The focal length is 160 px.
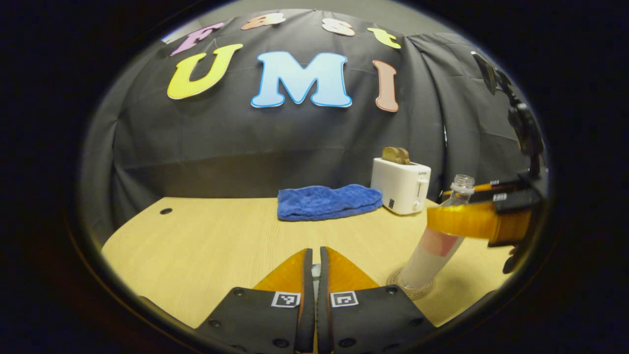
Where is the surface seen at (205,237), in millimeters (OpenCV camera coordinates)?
(-258, 146, 291)

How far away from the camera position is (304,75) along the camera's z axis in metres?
0.452

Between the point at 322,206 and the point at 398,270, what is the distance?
288mm

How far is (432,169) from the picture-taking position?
62.9 cm

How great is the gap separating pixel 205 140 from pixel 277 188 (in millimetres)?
346

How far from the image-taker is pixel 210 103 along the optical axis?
412 millimetres

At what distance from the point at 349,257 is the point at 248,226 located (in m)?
0.261

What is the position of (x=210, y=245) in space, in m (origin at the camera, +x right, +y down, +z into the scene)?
(-0.227, 0.154, 0.266)

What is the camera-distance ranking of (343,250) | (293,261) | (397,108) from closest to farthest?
(293,261) → (343,250) → (397,108)

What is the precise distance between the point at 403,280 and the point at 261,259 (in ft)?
0.800

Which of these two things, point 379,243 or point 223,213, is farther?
point 223,213

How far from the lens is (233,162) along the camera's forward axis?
0.500 meters

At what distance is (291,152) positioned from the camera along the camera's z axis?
20.91 inches

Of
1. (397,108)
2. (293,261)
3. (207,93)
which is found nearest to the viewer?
(293,261)

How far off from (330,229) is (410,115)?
716 mm

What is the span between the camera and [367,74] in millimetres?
493

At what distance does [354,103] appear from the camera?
1.705 ft

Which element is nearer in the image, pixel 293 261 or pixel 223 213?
pixel 293 261

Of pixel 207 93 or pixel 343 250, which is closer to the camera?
pixel 343 250

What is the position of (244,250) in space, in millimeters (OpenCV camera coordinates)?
(-141, 153, 274)

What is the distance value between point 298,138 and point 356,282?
515 mm

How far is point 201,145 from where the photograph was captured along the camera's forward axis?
1.480 feet

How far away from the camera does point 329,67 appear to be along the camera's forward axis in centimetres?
45.4
